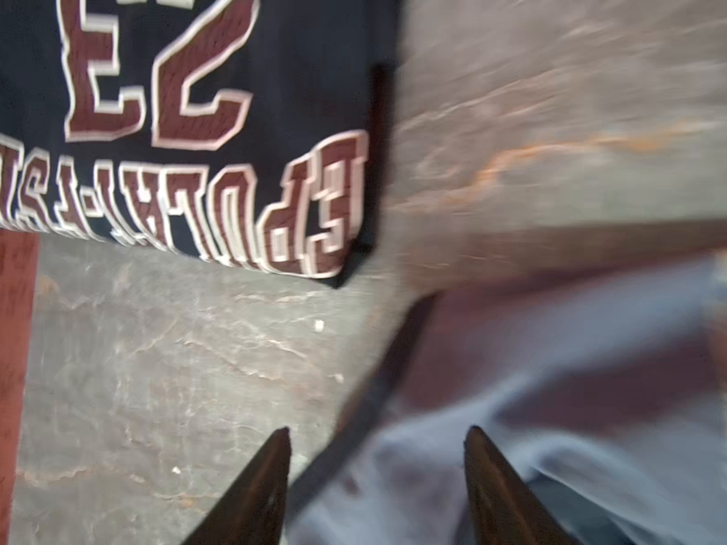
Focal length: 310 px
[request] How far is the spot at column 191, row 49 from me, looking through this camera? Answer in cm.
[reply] Approximately 16.0 centimeters
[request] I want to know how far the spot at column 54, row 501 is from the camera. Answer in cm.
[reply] Approximately 25.3 centimeters
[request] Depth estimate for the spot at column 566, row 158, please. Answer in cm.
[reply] Approximately 13.2 centimeters
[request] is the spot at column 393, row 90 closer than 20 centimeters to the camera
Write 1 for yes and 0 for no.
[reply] 1
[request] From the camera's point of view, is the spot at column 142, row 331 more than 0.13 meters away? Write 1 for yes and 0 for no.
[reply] 1
